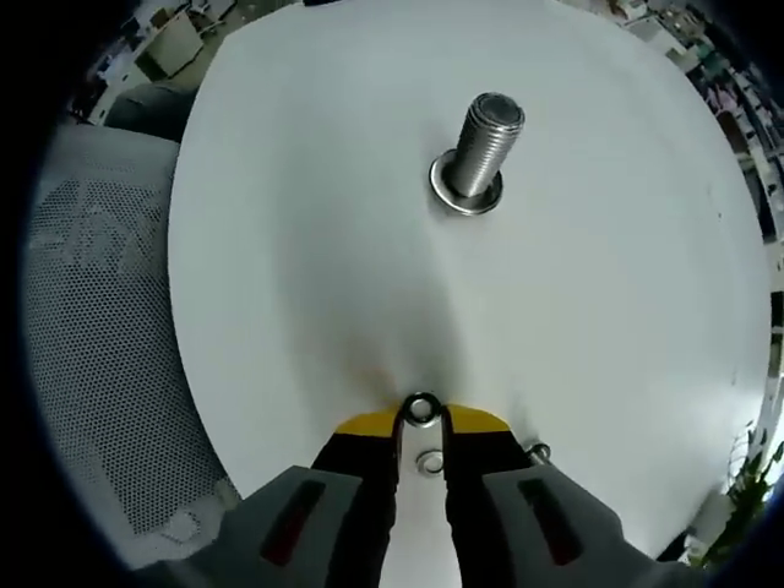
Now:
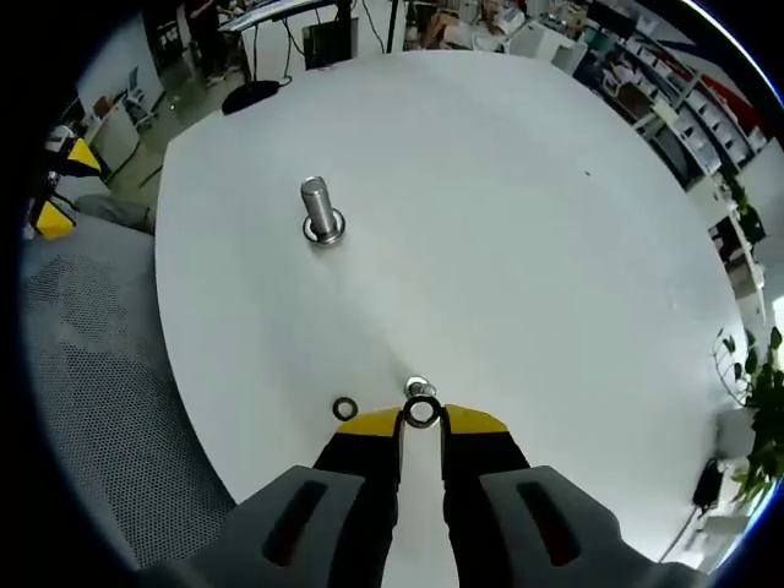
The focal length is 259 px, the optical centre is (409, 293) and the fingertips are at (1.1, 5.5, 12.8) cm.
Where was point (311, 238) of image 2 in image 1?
[439, 194]
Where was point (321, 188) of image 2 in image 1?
[515, 125]
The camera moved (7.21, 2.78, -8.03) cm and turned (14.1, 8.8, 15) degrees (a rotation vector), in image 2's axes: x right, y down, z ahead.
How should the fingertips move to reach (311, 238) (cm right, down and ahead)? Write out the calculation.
In image 1: (439, 194)
Lens distortion: too large to triangulate
Estimated depth ≈ 20.5 cm
Right of the camera ≈ -8.3 cm
Down from the camera ≈ -4.7 cm
From the fingertips = (right, down, depth) − fingertips = (-8.3, -4.7, 20.5) − (1.1, 5.5, 12.8) = (-9.4, -10.2, 7.7) cm
Is that point where the fingertips would close? no
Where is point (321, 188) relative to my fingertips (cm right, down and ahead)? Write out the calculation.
In image 1: (515, 125)
Lens distortion: too large to triangulate
Estimated depth ≈ 16.2 cm
Right of the camera ≈ -6.1 cm
Down from the camera ≈ -7.4 cm
From the fingertips = (right, down, depth) − fingertips = (-6.1, -7.4, 16.2) − (1.1, 5.5, 12.8) = (-7.2, -12.9, 3.4) cm
Is that point where the fingertips would close? no
